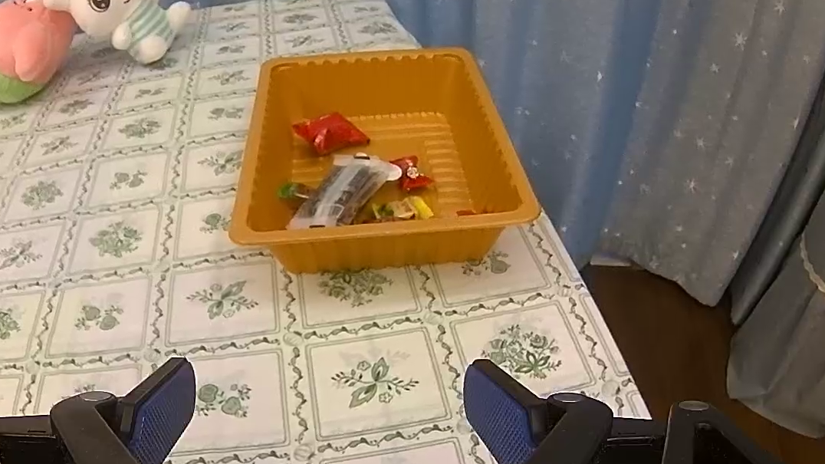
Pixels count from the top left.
**If a vertical line swept across the image from left to right, which would it hit last: the white rabbit plush near (111,3) or the red snack packet near (329,131)?**
the red snack packet

**After the pink plush near (22,38) and the red snack packet near (329,131) trade places, the red snack packet near (329,131) ends up on which side of where it started in the image, right or left?**
left

**Is a small rightward camera yaw a good way to centre the white rabbit plush near (111,3)?**
no

**Suppose the image is mirrored top-to-bottom; is the pink plush near (22,38) then positioned higher in it than the red snack packet near (329,131)?**
no

